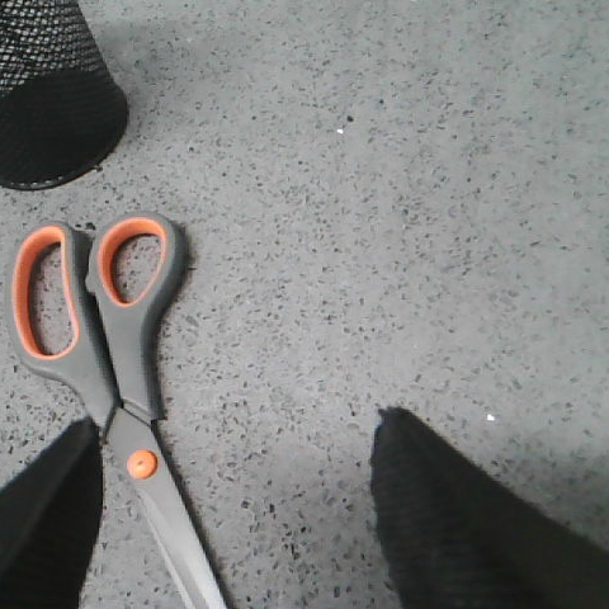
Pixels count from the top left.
Would nudging the scissors at (114, 379) a little to the right in the camera's view make the gap between the scissors at (114, 379) and the gripper larger or smaller?
smaller

After spinning the image half a turn, is the orange pivot at (142, 463) on the right-hand side?
yes

If the scissors at (114, 379) is the target, is a rightward correction in the camera view the wrong move?
yes

